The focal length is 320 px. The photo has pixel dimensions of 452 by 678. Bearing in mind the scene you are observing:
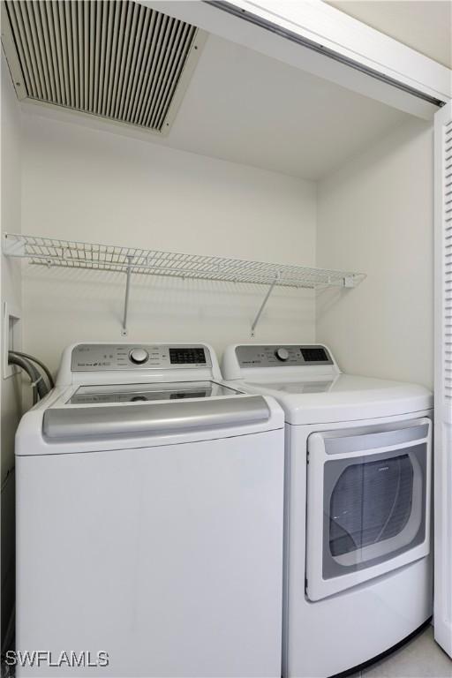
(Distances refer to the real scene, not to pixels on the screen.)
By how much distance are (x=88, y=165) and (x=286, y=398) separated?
1657 mm

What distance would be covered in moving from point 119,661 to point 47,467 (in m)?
0.62

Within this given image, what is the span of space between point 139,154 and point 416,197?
5.06 ft

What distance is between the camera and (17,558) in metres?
0.86

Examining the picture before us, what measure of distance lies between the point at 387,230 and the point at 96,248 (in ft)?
5.28

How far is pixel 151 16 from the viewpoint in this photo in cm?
118

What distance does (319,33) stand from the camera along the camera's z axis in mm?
1068

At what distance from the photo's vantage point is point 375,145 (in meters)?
1.86

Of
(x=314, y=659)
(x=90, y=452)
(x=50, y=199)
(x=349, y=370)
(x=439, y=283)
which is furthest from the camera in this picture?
(x=349, y=370)

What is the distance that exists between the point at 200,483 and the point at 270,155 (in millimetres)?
1986

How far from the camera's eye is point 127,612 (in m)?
0.93

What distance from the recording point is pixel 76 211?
175cm

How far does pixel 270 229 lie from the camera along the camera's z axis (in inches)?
88.1

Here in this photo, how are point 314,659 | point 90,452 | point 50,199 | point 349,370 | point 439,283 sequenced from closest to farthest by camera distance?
point 90,452
point 314,659
point 439,283
point 50,199
point 349,370

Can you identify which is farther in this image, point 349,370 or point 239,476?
point 349,370

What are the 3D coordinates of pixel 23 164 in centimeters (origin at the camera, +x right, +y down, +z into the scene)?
(-105, -90, 164)

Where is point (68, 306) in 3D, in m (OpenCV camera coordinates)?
(-0.87, -0.18, 1.75)

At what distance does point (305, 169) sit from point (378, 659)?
2.66 meters

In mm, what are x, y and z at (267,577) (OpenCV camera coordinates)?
(145, 826, 1096)

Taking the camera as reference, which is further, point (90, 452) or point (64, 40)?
point (64, 40)

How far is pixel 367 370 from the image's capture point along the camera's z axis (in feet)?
6.15

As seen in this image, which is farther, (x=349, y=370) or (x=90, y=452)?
(x=349, y=370)

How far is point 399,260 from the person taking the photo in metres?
1.67
